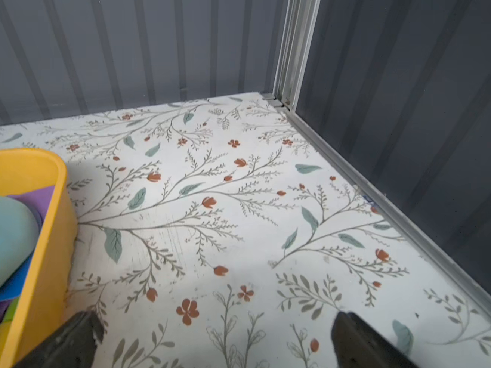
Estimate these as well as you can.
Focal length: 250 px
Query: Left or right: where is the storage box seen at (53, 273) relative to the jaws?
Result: left
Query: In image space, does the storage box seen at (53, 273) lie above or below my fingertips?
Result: above
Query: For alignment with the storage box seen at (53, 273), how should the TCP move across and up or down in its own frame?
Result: 11.0 centimetres left, then 3.7 centimetres down
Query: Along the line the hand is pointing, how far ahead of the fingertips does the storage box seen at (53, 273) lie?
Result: 6.0 centimetres
